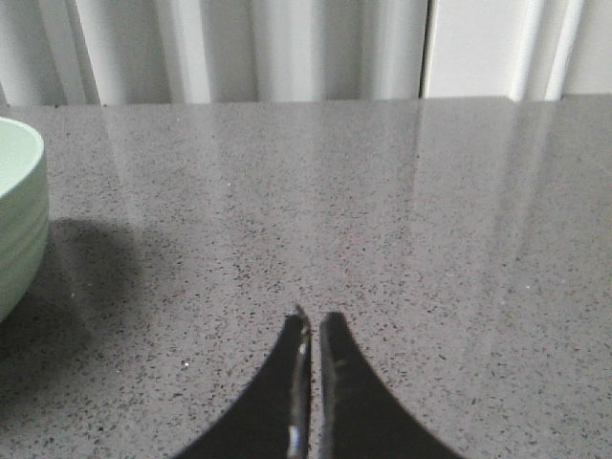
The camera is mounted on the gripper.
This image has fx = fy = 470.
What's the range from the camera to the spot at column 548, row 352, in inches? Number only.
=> 9.8
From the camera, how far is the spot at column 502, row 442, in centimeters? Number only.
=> 20.5
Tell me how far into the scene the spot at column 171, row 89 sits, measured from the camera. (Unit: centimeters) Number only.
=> 64.9
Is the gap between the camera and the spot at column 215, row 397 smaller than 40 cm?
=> yes
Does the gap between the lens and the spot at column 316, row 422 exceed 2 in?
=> yes
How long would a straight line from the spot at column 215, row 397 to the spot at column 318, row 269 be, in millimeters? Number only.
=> 113
